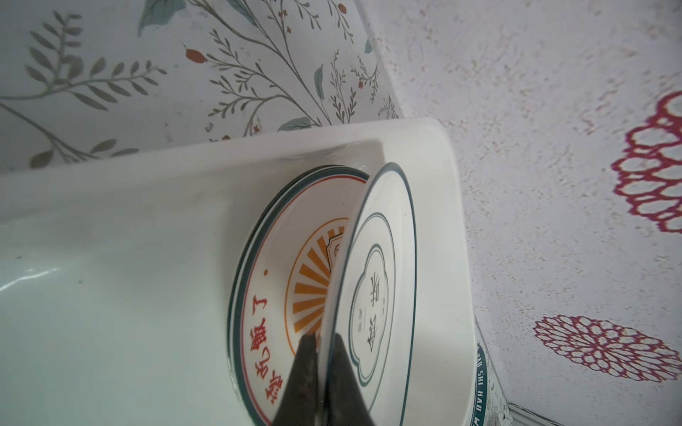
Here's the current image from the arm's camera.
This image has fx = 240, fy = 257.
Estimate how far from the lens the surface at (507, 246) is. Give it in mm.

373 mm.

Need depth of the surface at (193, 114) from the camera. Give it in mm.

About 128 mm from the camera.

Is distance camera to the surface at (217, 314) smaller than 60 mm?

No

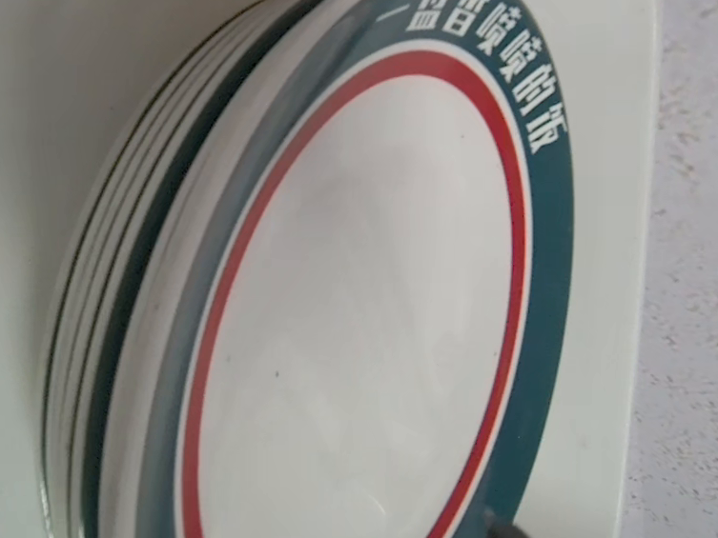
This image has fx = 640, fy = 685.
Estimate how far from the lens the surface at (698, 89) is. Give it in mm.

350 mm.

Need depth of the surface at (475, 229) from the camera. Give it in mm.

About 196 mm from the camera.

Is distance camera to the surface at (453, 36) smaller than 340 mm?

Yes

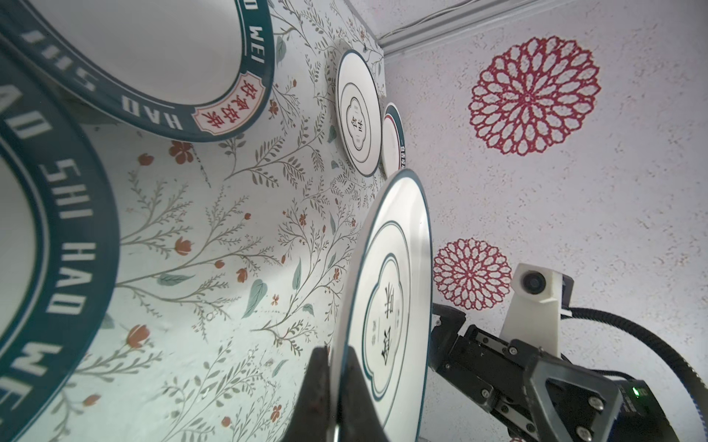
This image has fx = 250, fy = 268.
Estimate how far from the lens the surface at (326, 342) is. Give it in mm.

323 mm.

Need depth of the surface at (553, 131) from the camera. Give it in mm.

About 495 mm from the camera.

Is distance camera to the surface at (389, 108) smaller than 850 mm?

Yes

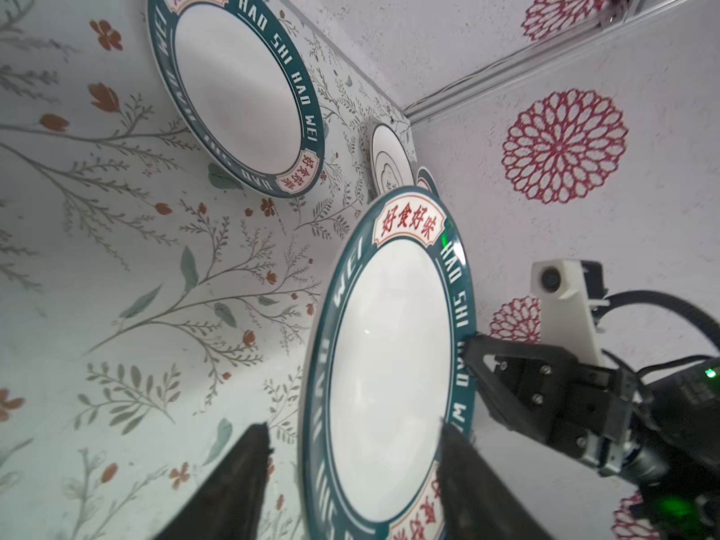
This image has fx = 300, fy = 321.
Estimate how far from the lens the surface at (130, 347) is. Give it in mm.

165 mm.

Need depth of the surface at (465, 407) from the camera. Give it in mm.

About 227 mm from the camera.

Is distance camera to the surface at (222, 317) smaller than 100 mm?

No

